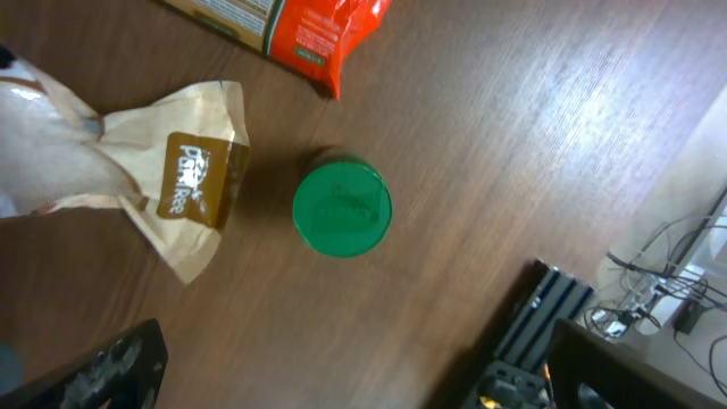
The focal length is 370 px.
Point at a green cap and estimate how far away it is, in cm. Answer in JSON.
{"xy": [342, 203], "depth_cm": 23.9}
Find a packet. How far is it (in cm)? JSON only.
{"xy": [150, 160], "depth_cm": 24.9}
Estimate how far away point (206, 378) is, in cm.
36.4
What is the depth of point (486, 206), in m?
0.336
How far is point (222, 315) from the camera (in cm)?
34.7
